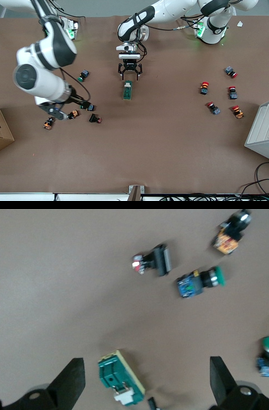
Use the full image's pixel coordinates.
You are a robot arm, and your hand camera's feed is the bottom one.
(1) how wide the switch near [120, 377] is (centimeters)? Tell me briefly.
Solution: To grasp the switch near [120, 377], the gripper must open about 6 cm.
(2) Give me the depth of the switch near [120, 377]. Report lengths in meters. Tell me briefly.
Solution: Looking through the camera, the switch near [120, 377] is about 0.41 m away.
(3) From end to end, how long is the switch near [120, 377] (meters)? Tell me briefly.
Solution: Measured along its longest side, the switch near [120, 377] is about 0.12 m.
